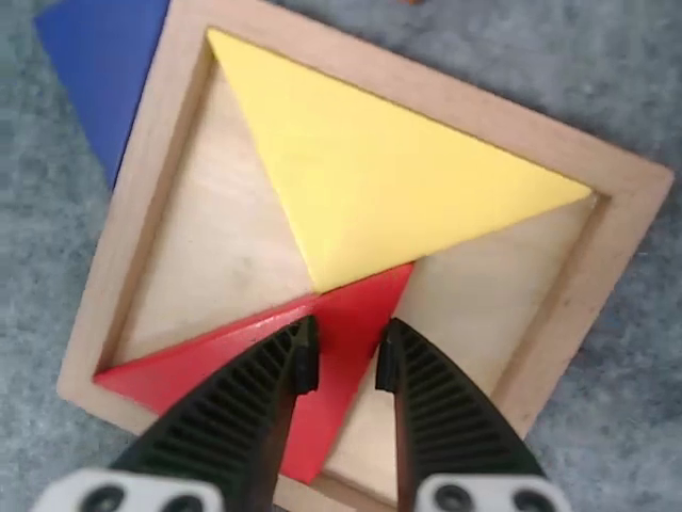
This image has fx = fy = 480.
I want to know how far the tray near x=629, y=213 is from the camera.
Answer: approx. 11.5 cm
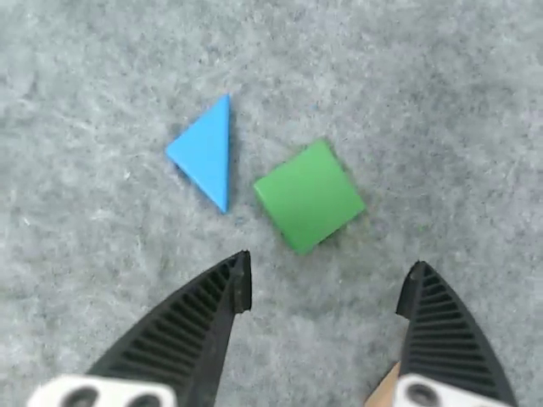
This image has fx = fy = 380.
I want to know how far the light blue triangle near x=208, y=157 is from the camera.
Answer: approx. 15.2 cm
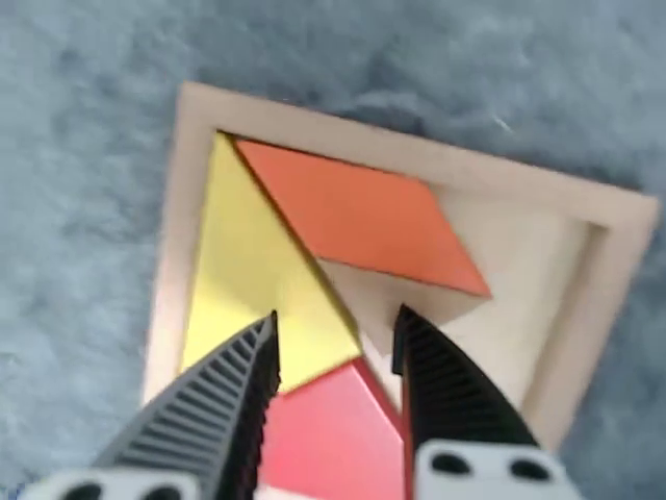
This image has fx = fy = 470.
I want to know how far the yellow triangle near x=251, y=261 is from the camera.
Answer: approx. 12.8 cm
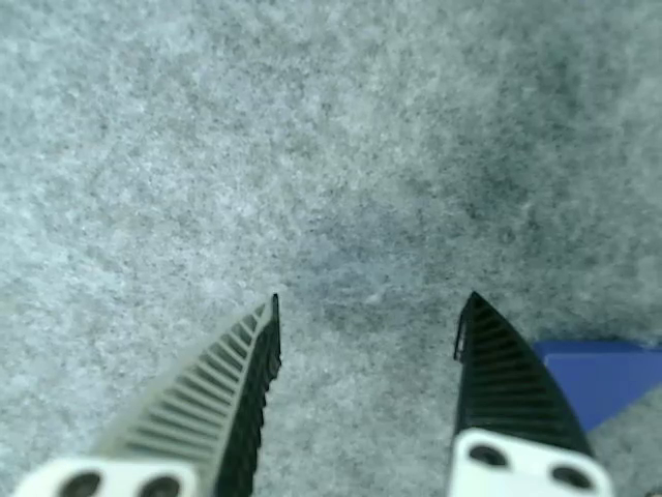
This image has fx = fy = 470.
I want to know how far the tabletop near x=310, y=124 is from the camera.
Answer: approx. 12.0 cm
